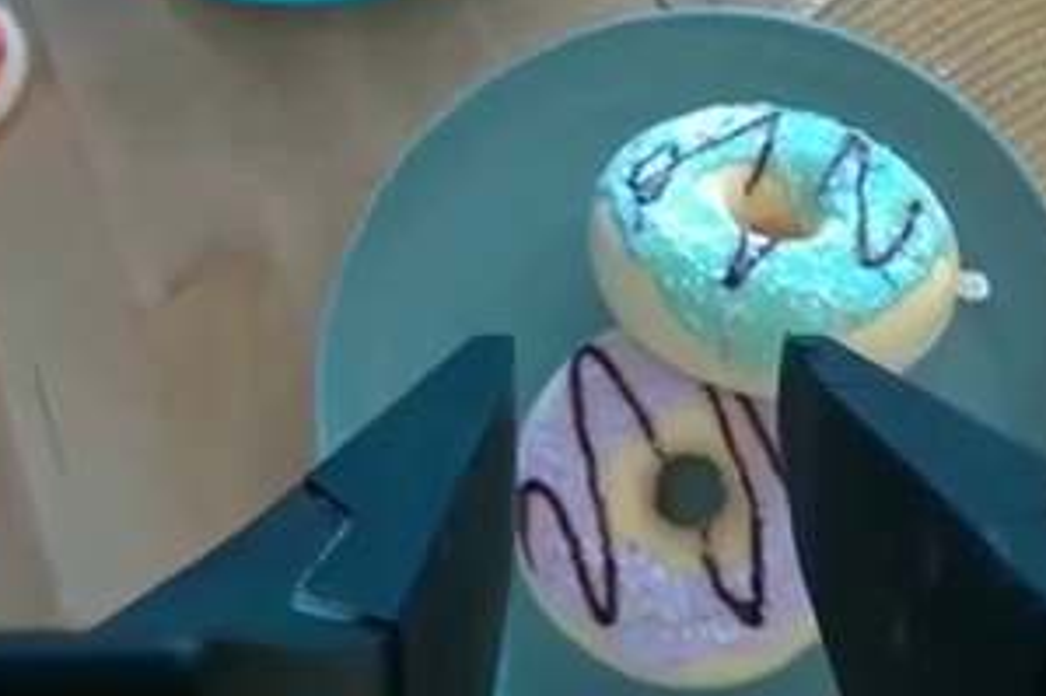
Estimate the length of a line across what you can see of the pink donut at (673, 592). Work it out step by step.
Physical size ≈ 7.8 cm
Edges: (616, 330), (686, 686)
Apparent size = √((686 - 616)² + (686 - 330)²) = 363 px
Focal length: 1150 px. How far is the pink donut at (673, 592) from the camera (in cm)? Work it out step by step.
Depth = focal length × physical size / apparent size = 1150 × 7.8 / 363 = 24.7 cm
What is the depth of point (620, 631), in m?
0.24
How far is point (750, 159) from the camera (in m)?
0.27
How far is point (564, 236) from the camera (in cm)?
30.5
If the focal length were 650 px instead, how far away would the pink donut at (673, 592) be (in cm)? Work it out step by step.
Depth = focal length × physical size / apparent size = 650 × 7.8 / 363 = 14.0 cm
